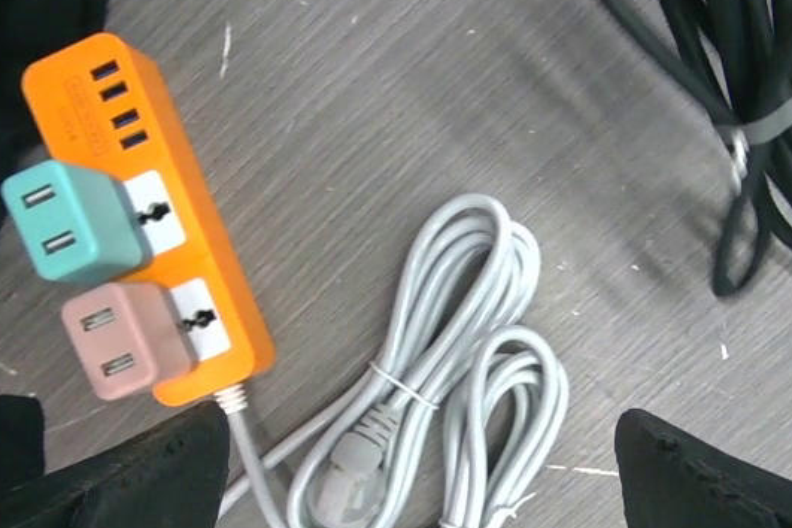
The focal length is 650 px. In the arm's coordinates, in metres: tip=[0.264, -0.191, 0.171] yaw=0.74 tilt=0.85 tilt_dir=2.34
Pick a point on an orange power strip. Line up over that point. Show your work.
Orange power strip: at (94, 88)
Where the gripper would land: (437, 373)
Error right in the image ≈ -0.144 m
Error up in the image ≈ 0.121 m
Image right, in the arm's axes = (cos(yaw), sin(yaw)) = (cos(0.74), sin(0.74)) = (0.738, 0.674)
Image up, in the arm's axes = (-sin(yaw), cos(yaw)) = (-0.674, 0.738)
Move = error right * image right + error up * image up = -0.144 * (0.738, 0.674) + 0.121 * (-0.674, 0.738) = (-0.188, -0.008) m
New position = tip + move = (0.264, -0.191) + (-0.188, -0.008) = (0.076, -0.199) m
Length of the move = sqrt((-0.188)^2 + (-0.008)^2) = 0.188 m
Lined up already (within 0.02 m)? 0.188 >= 0.02, so no
